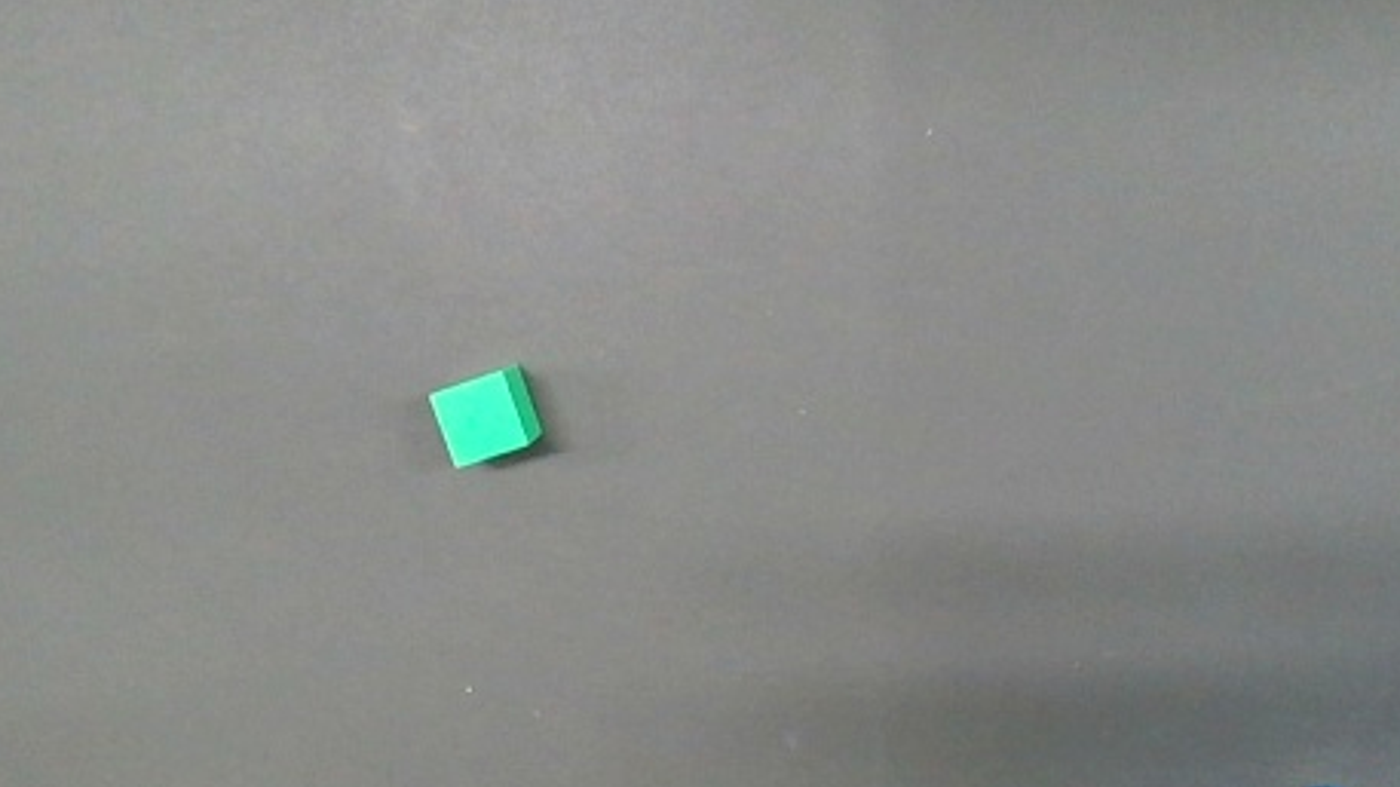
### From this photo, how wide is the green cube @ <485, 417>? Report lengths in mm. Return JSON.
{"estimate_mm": 41}

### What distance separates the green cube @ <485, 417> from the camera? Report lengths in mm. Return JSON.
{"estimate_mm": 524}

